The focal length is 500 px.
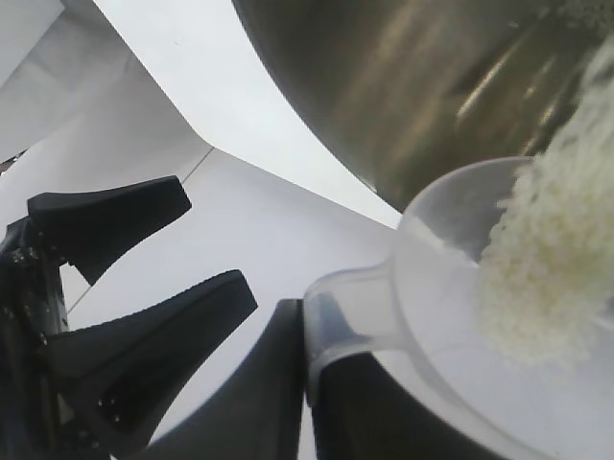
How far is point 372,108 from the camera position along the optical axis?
0.666 feet

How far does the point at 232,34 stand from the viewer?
39.4 centimetres

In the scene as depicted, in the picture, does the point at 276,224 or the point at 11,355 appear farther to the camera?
the point at 276,224

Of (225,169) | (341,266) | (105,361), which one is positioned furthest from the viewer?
(225,169)

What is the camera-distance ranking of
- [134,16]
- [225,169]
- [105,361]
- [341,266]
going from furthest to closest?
[225,169]
[341,266]
[134,16]
[105,361]

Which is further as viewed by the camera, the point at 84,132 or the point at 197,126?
the point at 84,132

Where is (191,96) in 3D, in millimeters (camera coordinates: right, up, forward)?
(-139, 138, 568)

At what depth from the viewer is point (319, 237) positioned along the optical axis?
2.154ft

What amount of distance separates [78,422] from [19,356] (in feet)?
0.129

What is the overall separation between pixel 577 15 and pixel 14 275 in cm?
25.5

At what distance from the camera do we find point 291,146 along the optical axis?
510mm

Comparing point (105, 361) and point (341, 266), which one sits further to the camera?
point (341, 266)

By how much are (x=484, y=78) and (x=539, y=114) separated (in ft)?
0.089

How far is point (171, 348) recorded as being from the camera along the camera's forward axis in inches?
6.99

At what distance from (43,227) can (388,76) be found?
0.608 ft

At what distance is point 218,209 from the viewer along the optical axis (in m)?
0.731

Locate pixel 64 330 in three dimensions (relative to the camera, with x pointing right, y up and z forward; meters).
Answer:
(-0.105, -0.048, 0.210)

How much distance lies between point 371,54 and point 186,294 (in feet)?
0.384

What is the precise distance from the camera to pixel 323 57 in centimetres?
18.9

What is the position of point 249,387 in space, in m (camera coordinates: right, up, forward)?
(-0.010, -0.028, 0.080)

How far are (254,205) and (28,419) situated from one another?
0.563 meters

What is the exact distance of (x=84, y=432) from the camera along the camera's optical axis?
16.0 cm

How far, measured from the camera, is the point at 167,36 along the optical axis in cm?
47.5
